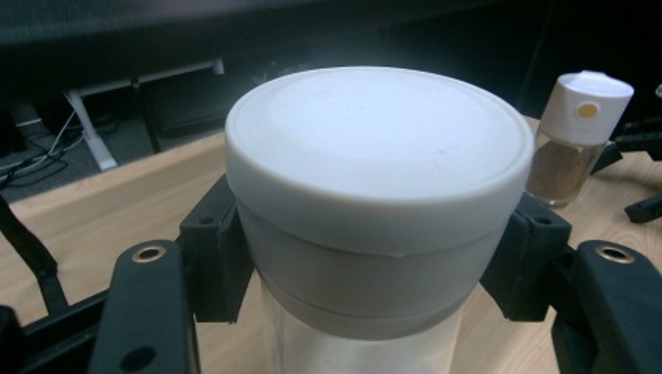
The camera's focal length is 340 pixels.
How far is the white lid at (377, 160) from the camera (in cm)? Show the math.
Physical size ≈ 5.7 cm
Opposite edges: (226, 147), (526, 173)
Size in the image = sqrt((526 - 226)^2 + (173 - 147)^2) = 301 px
Distance = focal length * physical size / size in the image = 340 * 5.7 / 301 = 6.4 cm
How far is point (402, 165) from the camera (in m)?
0.061
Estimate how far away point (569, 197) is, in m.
0.328
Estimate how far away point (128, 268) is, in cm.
6.7
